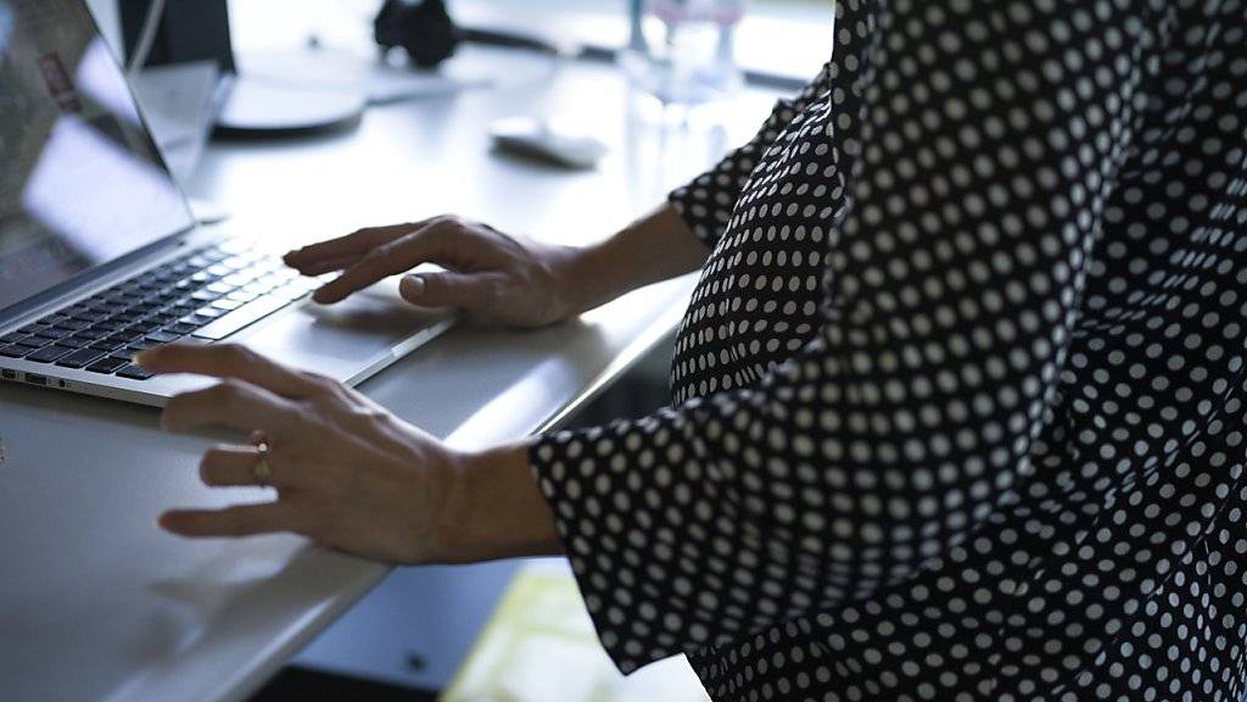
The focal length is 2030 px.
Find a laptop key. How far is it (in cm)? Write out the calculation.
Position in the image: (241, 317)
Opposite edges: (194, 335), (288, 300)
Span in pixels = sqrt((288 - 194)^2 + (335 - 300)^2) = 100 px
Real span ≈ 5.9 cm
Distance from the camera = focal length * real span / span in pixels = 2030 * 5.9 / 100 = 119.8 cm
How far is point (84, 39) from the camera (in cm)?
130.9
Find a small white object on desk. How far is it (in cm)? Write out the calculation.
Position in the image: (549, 141)
Opposite edges: (490, 129), (605, 154)
Span in pixels = sqrt((605 - 490)^2 + (154 - 129)^2) = 118 px
Real span ≈ 9.2 cm
Distance from the camera = focal length * real span / span in pixels = 2030 * 9.2 / 118 = 158.3 cm
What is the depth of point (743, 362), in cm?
113.5
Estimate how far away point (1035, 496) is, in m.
1.06
